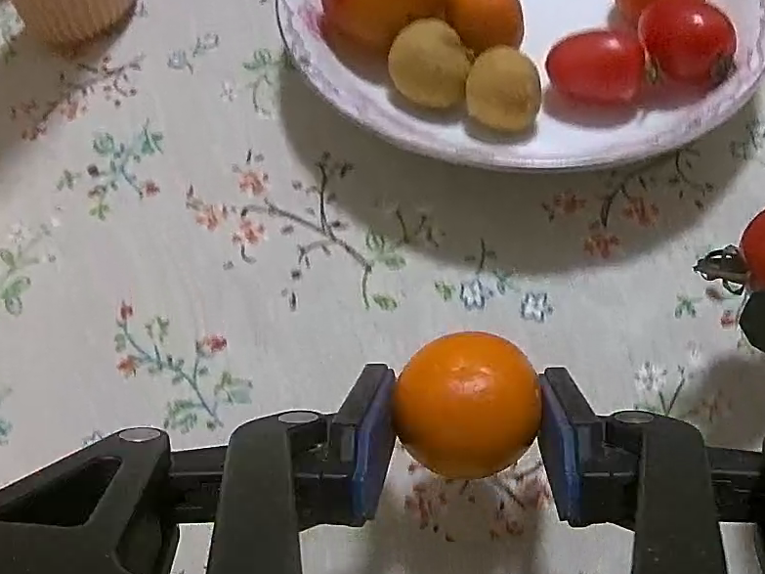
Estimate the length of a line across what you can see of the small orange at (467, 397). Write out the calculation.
True size ≈ 2.8 cm
Opposite edges: (467, 332), (467, 480)
Apparent size = 480 - 332 = 148 px
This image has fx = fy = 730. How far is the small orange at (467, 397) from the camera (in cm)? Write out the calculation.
Distance from the camera = focal length * true size / apparent size = 730 * 2.8 / 148 = 13.8 cm
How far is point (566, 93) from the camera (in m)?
0.239
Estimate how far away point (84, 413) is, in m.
0.191
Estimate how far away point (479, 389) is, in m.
0.130
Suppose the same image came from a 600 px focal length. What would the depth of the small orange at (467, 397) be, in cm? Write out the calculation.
Distance from the camera = focal length * true size / apparent size = 600 * 2.8 / 148 = 11.4 cm
